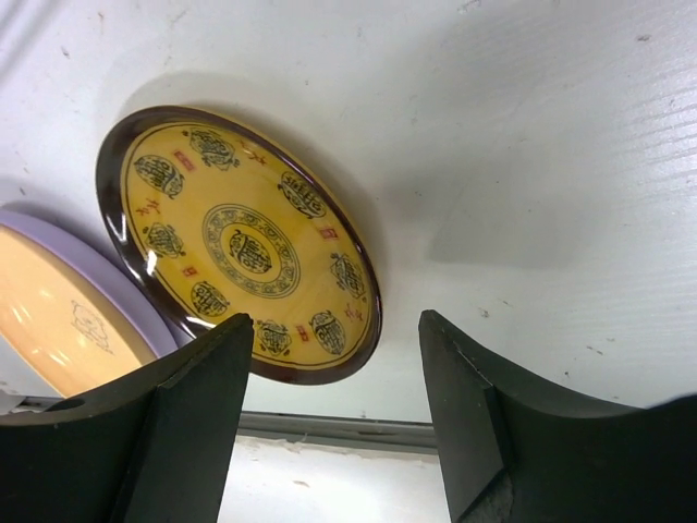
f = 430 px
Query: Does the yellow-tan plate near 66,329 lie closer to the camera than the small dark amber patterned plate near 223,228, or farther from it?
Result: Farther.
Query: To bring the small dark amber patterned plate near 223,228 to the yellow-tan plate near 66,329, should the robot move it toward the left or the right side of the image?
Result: Left.
